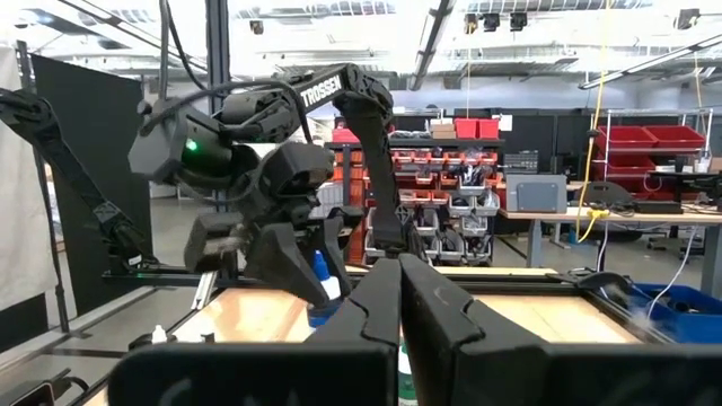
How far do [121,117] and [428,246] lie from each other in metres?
2.344

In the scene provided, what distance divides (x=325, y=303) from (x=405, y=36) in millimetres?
4367

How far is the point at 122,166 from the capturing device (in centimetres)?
263.4

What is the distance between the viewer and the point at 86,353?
78.79 inches

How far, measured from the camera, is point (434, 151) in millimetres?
2311

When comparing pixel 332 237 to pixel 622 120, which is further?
pixel 622 120

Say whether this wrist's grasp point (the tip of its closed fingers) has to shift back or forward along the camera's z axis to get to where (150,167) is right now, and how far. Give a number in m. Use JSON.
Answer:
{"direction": "forward", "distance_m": 0.199}

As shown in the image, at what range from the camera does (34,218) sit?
2.029 metres

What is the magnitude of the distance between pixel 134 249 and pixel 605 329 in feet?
3.013

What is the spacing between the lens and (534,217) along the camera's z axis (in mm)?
2178

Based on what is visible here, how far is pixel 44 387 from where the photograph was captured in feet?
1.190

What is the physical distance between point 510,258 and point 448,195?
146.6cm

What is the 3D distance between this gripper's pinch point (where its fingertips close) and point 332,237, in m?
0.249

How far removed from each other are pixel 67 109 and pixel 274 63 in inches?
115.00

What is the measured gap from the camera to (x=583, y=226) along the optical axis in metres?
2.286

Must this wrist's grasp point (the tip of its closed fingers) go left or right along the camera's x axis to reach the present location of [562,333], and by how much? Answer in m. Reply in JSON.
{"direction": "right", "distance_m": 0.302}

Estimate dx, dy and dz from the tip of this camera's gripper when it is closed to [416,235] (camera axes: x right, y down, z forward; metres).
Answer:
(0.103, 0.048, 0.665)

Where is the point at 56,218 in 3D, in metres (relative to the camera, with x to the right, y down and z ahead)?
(-1.836, 0.087, 2.181)

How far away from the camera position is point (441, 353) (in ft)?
0.219

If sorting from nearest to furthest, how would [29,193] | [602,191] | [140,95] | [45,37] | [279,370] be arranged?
[279,370] < [29,193] < [602,191] < [140,95] < [45,37]

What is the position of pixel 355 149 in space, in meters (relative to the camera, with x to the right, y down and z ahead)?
(-0.049, -0.380, 2.572)

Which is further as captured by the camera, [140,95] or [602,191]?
[140,95]

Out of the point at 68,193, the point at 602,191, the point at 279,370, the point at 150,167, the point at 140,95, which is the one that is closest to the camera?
the point at 279,370

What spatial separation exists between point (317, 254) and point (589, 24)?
5.312 metres

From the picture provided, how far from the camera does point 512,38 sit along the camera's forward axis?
4466 millimetres

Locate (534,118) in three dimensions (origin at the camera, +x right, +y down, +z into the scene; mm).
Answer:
(2108, -1044, 4500)

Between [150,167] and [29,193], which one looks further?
[29,193]
